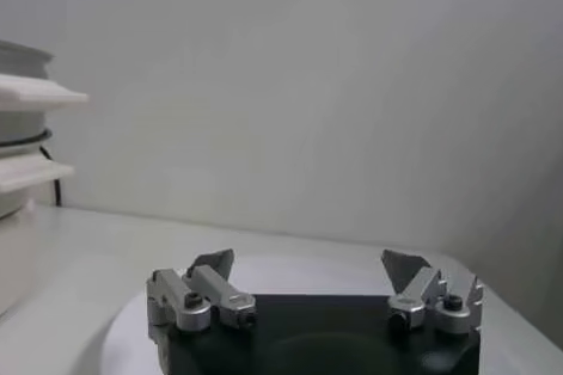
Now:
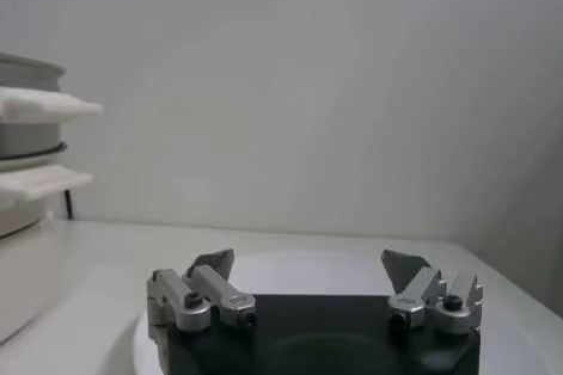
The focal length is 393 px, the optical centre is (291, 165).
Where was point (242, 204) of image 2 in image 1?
[234, 203]
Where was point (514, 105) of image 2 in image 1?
[519, 119]
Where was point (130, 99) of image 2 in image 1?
[126, 88]
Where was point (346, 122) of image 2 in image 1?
[345, 125]
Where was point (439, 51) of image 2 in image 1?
[445, 59]
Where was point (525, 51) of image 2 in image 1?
[534, 64]
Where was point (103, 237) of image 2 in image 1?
[89, 227]
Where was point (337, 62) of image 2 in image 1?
[340, 63]
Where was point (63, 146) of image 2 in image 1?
[47, 135]
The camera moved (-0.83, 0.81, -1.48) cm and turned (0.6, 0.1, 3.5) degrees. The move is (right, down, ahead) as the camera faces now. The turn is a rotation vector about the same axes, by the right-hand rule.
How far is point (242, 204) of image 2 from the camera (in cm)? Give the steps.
Match in image 1: (234, 203)
Lens distortion: small
Without the rotation = (234, 203) rotated by (-0.6, -0.1, -3.5) degrees = (236, 211)
Shift in y = 211 − 204 = 7 px, too small to triangulate
Estimated depth ≈ 63.7 cm
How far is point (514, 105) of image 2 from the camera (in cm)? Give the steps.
Match in image 1: (519, 119)
Lens distortion: small
Without the rotation = (519, 119) rotated by (-0.6, -0.1, -3.5) degrees = (515, 109)
Shift in y = 109 − 105 = 4 px, too small to triangulate
Estimated depth ≈ 62.1 cm
